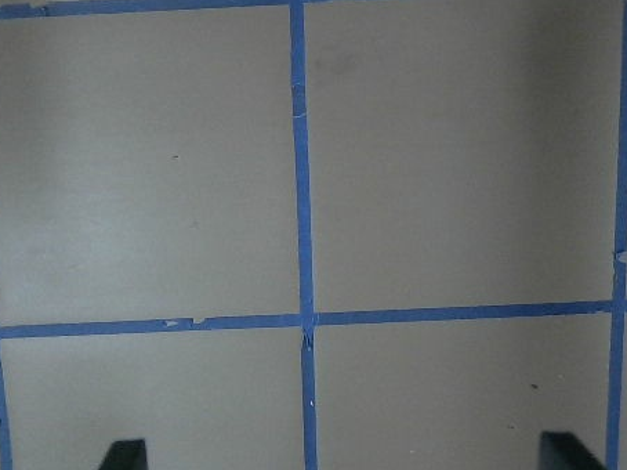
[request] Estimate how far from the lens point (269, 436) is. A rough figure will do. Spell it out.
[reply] Fifty-one centimetres.
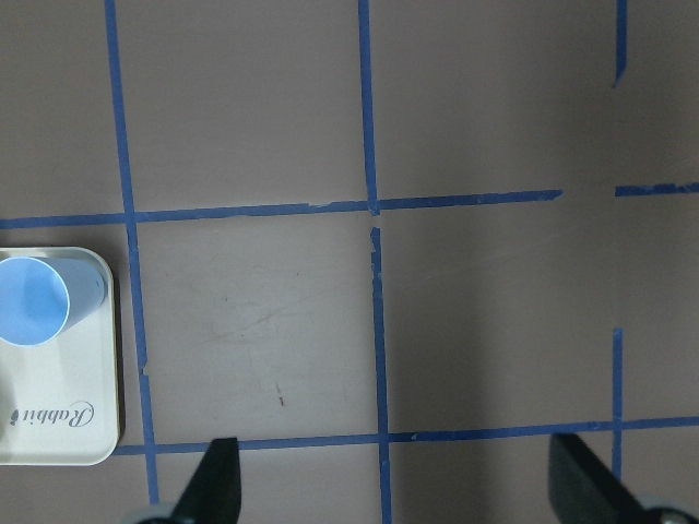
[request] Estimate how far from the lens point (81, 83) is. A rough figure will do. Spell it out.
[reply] Forty-eight centimetres.
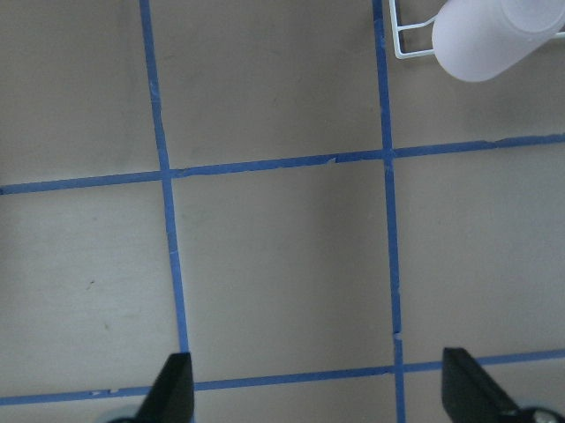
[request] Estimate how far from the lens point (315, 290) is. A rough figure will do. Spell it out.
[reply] Forty-five centimetres.
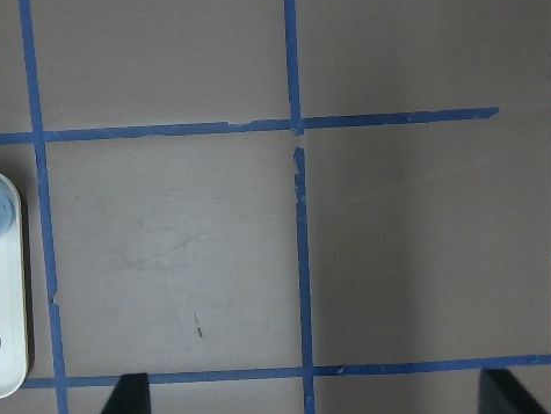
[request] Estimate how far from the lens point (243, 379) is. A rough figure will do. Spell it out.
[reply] Fifty-three centimetres.
